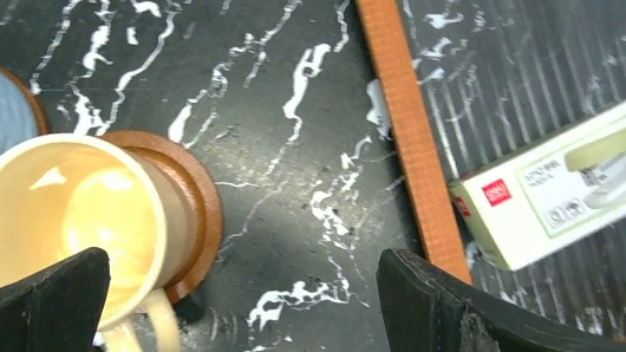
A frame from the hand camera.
Teleop check — nudging the hand 20 centimeters forward, would it still be short of the brown coaster located at (170, 157)? Answer: No.
Looking at the gripper, is the brown coaster located at (170, 157) off to its left or its right? Answer: Left.
Which way must you shift to be aligned with the stapler box located at (565, 187): left or right? Answer: Right.
What's the approach distance from the fingertips to the stapler box located at (565, 187)? Answer: 7.9 centimeters.
